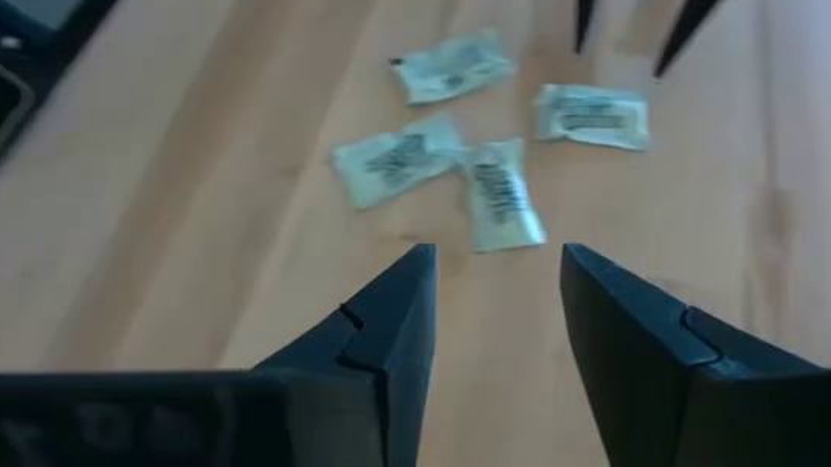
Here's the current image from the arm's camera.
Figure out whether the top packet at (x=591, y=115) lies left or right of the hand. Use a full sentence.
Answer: Relative to my fingers, the top packet at (x=591, y=115) is on my right.
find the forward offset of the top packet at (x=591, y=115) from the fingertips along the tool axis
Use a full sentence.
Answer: Ignoring sideways offset, the top packet at (x=591, y=115) is ahead of the fingertips along the approach axis by 170 millimeters.
